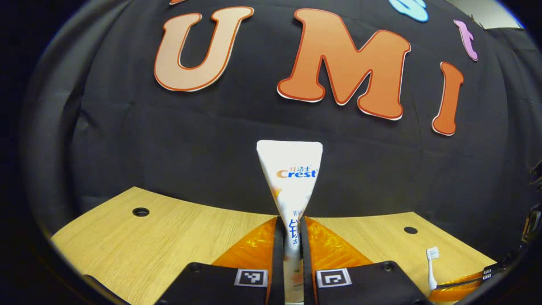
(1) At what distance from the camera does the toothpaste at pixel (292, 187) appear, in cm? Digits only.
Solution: 12.6
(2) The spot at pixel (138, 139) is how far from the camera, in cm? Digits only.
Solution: 51.3
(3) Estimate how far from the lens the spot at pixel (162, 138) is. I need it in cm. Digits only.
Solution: 51.3
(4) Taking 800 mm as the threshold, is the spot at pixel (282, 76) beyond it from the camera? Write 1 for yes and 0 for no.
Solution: 0
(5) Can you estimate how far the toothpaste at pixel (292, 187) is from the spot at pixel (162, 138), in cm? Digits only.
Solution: 53.7
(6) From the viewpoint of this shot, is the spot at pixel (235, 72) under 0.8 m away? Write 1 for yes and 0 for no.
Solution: 1
